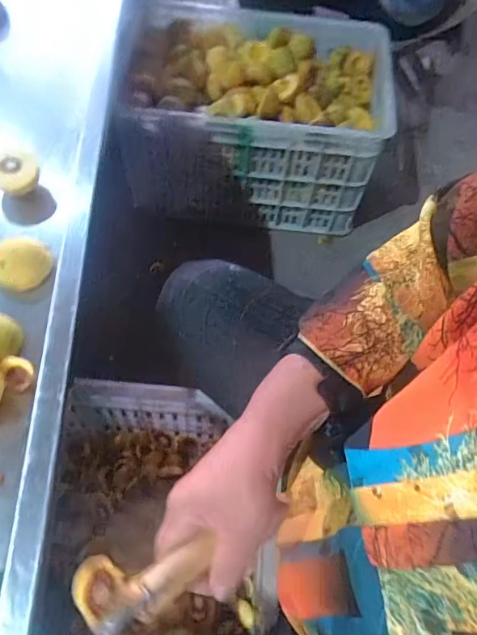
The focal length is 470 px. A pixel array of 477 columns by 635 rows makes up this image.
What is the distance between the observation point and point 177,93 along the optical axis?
88.4cm

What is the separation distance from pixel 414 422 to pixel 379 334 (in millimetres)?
71

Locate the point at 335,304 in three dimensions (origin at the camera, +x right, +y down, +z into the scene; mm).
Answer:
(73, -10, 360)

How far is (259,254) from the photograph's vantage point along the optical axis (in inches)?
44.84

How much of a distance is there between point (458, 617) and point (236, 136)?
80.0cm

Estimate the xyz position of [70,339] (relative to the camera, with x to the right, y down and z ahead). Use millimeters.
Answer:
(-152, 21, 422)

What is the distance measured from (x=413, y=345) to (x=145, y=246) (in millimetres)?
893

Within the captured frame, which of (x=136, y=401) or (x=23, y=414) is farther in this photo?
(x=136, y=401)

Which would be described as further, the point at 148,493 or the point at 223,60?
the point at 223,60

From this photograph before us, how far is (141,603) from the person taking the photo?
262mm

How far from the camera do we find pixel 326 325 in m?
0.336

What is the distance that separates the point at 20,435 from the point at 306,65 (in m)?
0.871

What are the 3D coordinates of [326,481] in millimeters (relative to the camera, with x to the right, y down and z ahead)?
(66, 124, 349)

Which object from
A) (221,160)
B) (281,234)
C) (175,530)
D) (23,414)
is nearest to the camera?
(175,530)

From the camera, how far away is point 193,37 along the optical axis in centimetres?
92.2

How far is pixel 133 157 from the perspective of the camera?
946mm

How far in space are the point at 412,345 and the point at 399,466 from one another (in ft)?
0.311

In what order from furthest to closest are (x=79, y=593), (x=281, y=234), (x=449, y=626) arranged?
(x=281, y=234)
(x=79, y=593)
(x=449, y=626)

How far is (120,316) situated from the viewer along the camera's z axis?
48.54 inches

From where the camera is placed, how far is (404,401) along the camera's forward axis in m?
0.289

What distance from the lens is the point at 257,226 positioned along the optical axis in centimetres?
106.6

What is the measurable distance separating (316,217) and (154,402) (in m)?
0.606

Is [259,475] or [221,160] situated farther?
[221,160]
